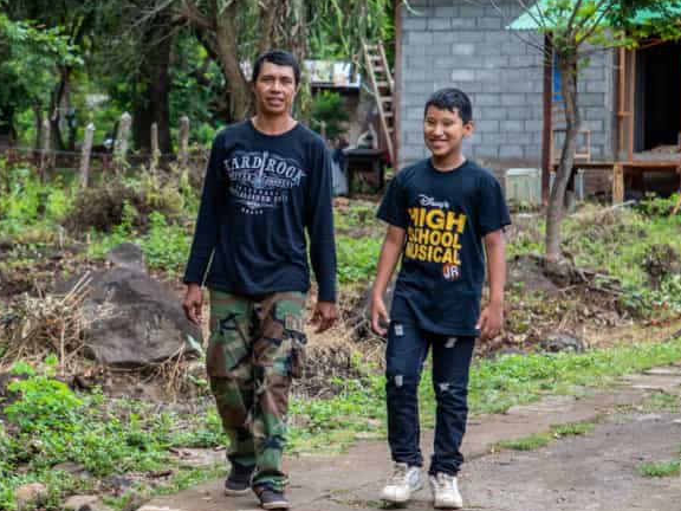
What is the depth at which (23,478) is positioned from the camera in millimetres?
6240

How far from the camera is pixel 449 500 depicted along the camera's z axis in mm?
5384

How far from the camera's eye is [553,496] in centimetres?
574

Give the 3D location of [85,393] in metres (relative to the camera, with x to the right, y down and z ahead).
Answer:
(-1.66, 0.90, 8.44)

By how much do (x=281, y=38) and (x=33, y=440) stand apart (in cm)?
990

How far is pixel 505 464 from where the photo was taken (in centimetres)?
648

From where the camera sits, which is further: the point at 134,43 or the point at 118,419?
the point at 134,43

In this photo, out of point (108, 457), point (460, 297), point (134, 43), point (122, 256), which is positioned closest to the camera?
point (460, 297)

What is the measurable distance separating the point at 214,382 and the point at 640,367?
16.2 feet

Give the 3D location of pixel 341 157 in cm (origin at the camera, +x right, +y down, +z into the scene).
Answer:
(1, -196, 2623)

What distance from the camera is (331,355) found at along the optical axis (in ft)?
31.9

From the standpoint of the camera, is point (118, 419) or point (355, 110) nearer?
point (118, 419)

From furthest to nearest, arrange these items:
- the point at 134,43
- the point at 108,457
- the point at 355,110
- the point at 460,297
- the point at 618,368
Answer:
the point at 355,110, the point at 134,43, the point at 618,368, the point at 108,457, the point at 460,297

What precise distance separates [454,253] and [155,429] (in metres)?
2.69

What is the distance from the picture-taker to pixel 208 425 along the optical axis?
298 inches

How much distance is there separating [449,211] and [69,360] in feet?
14.8

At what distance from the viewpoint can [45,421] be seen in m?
7.06

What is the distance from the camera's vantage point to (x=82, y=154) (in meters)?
17.4

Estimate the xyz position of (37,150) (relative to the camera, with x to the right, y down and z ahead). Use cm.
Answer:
(-414, -143, 1761)

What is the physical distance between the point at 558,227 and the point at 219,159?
9408mm

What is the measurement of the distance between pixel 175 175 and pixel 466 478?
38.5 feet

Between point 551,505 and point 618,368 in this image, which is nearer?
point 551,505

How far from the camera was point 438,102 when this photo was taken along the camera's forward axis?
5438mm
